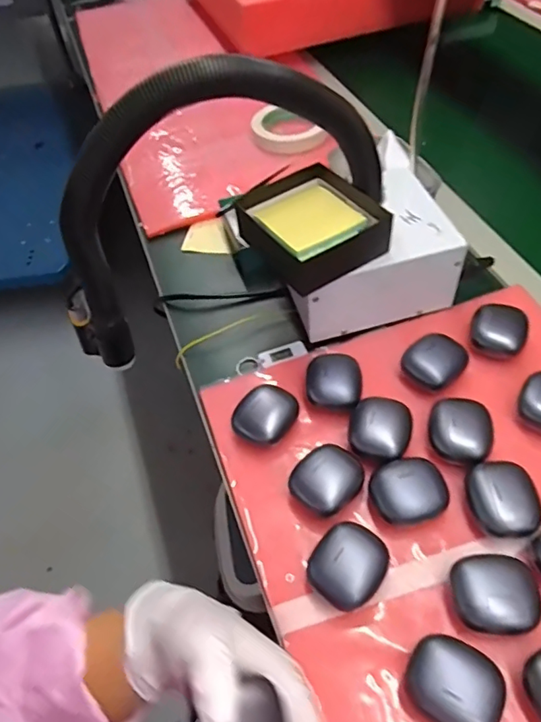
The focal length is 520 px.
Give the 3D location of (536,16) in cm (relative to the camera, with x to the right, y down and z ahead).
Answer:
(48.5, -62.9, 95.9)

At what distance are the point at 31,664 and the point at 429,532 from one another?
0.930 feet

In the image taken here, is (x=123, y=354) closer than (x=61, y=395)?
Yes

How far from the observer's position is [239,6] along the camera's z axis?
80.6 cm

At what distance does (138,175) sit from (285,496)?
0.559 metres

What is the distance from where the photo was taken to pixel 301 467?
1.361ft

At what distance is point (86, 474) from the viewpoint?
128.3cm

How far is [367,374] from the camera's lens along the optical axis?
47.2 cm

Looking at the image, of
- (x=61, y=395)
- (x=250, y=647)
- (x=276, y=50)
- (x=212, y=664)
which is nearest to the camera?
(x=212, y=664)

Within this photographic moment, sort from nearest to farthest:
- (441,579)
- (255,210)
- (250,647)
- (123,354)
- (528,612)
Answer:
(250,647)
(528,612)
(441,579)
(255,210)
(123,354)

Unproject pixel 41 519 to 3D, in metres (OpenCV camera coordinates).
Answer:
(-0.537, 0.372, 1.232)

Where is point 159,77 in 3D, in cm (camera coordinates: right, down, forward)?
(-7.4, -18.9, 35.1)

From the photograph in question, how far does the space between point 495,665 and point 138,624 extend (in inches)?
9.01

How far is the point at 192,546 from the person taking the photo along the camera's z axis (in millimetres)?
1251

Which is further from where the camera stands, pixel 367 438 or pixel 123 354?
pixel 123 354

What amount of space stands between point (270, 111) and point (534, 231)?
22.88 inches

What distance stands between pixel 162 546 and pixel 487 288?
100.0 cm

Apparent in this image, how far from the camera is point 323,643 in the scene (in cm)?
36.2

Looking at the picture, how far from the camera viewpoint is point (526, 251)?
1.029 m

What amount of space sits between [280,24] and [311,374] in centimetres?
66.5

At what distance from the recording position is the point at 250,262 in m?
0.600

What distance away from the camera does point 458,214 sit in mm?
608
